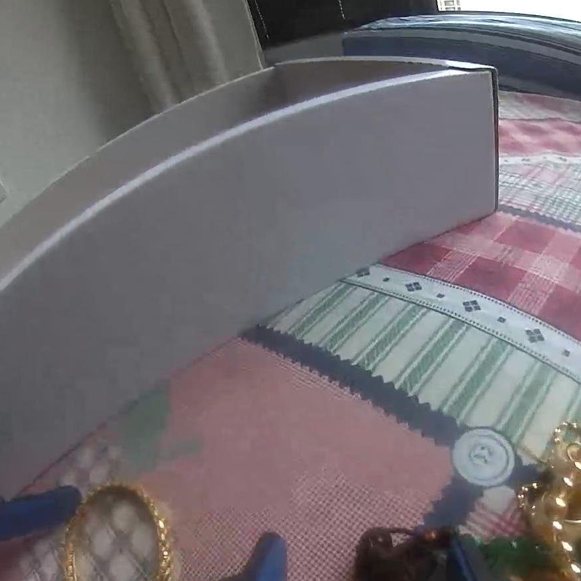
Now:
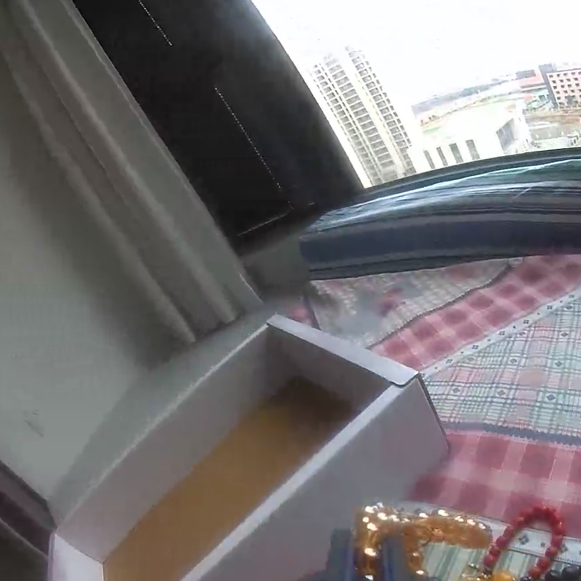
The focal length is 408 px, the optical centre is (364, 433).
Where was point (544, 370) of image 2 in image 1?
out of view
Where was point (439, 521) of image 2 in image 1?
moved
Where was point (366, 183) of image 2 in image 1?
[441, 6]
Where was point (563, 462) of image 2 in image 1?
out of view
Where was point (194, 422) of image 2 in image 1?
[139, 165]
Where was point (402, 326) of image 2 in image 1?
hidden
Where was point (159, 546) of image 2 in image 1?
hidden
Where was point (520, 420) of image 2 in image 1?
out of view
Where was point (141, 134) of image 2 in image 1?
out of view
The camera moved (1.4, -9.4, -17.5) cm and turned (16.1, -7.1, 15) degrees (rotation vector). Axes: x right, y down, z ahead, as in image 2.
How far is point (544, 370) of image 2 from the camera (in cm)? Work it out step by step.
Match in image 1: out of view, so can't triangulate
Depth by eye: about 40.4 cm
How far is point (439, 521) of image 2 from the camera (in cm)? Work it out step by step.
Match in image 1: it moved, so can't triangulate
Depth by eye: about 15.4 cm
